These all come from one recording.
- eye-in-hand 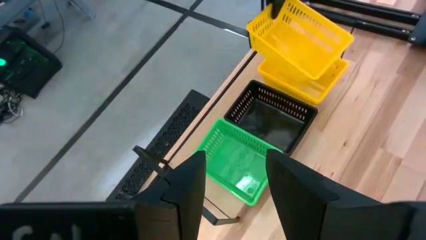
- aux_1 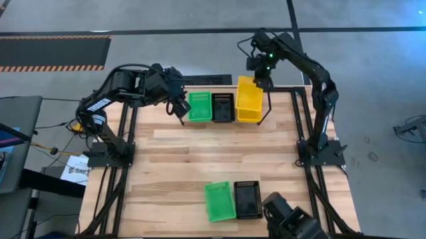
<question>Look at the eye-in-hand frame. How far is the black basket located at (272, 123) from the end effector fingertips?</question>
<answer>40.2 centimeters.</answer>
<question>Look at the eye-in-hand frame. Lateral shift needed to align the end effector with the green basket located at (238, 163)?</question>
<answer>Right: 3.8 centimeters.</answer>
